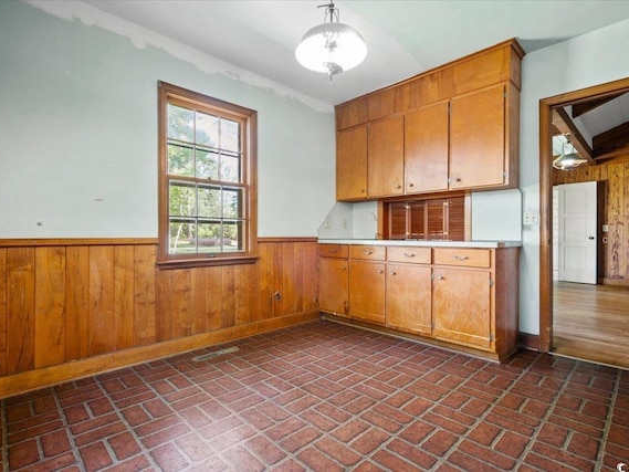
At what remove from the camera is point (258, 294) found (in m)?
3.50

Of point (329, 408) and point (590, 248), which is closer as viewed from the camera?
point (329, 408)

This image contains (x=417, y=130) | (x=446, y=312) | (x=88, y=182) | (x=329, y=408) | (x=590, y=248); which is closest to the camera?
(x=329, y=408)

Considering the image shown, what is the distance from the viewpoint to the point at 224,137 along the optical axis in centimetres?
331

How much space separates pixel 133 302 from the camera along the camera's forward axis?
8.62ft

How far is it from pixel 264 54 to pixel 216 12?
0.66 metres

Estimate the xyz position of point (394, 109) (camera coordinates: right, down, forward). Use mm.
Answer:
(859, -1367, 3710)

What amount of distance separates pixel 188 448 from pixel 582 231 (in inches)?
326

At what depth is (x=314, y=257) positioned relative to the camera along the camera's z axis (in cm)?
406

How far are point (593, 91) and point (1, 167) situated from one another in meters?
4.35

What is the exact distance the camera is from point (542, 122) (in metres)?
3.02

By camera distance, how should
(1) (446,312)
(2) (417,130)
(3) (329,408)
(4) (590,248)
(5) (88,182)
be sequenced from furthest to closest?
(4) (590,248) → (2) (417,130) → (1) (446,312) → (5) (88,182) → (3) (329,408)

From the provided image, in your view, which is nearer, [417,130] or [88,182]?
[88,182]

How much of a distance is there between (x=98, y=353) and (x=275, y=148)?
8.13 feet

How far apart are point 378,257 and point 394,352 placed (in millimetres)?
926

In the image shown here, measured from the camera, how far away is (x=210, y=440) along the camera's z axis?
167 cm

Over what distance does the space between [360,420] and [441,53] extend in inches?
119

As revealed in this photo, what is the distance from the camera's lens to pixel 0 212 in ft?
6.78

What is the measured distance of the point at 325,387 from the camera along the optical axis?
7.45 feet

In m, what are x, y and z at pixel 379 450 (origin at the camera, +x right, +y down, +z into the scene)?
(0.31, 1.02, 1.62)

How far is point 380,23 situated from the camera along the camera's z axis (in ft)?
8.62

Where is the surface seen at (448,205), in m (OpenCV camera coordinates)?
(1.44, -0.33, 3.71)
